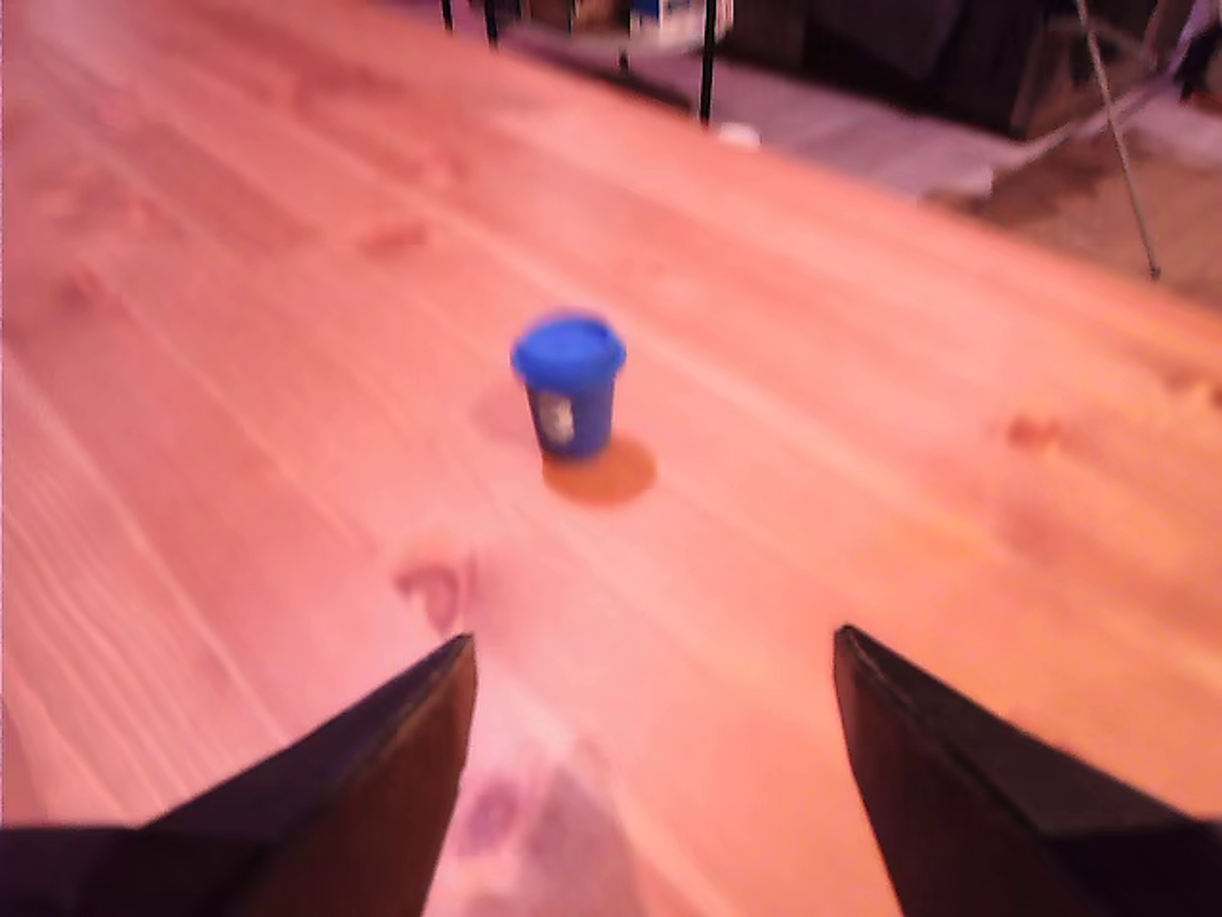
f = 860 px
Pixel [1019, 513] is 0 centimeters above the table.
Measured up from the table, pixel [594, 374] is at 4 centimeters.
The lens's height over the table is 19 centimeters.
